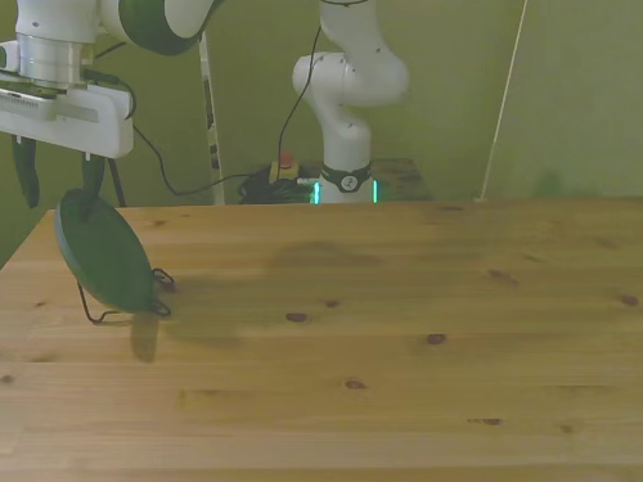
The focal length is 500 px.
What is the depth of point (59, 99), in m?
0.600
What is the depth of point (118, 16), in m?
0.568
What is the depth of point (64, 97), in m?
0.594
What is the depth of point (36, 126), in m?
0.620
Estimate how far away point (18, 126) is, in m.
0.628
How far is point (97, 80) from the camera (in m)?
0.590
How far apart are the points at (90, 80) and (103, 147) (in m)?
0.079
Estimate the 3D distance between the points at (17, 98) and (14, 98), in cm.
0.4
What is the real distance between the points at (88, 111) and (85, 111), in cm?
0.4
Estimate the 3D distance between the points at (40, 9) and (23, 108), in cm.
12.8
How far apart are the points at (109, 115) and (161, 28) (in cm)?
11.5
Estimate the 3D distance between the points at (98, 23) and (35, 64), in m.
0.095
